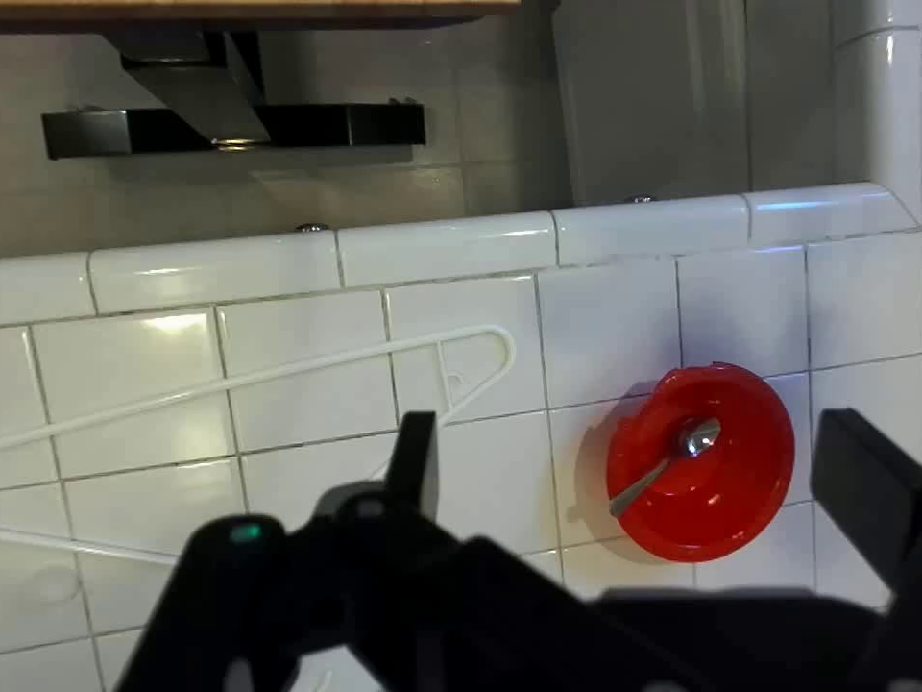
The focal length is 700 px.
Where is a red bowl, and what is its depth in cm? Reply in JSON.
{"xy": [742, 490], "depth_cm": 54.2}
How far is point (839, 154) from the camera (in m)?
0.590
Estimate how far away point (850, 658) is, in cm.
8.4
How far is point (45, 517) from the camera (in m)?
0.465
